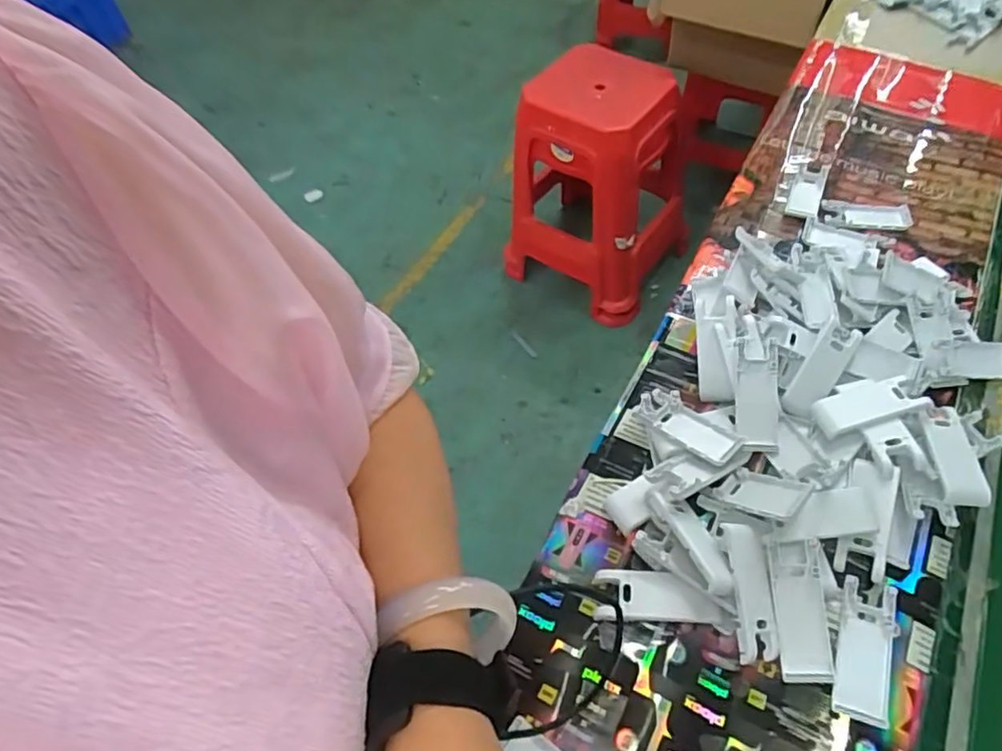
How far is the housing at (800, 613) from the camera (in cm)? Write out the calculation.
Edges: (791, 542), (809, 683)
True size ≈ 11.2 cm
Apparent size = √((809 − 791)² + (683 − 542)²) = 142 px
Focal length ≈ 630 px
Distance from the camera = focal length × true size / apparent size = 630 × 11.2 / 142 = 49.7 cm
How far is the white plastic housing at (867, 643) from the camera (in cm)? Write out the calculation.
Edges: (857, 580), (849, 717)
True size ≈ 10.8 cm
Apparent size = √((857 − 849)² + (717 − 580)²) = 137 px
Distance from the camera = focal length × true size / apparent size = 630 × 10.8 / 137 = 49.7 cm
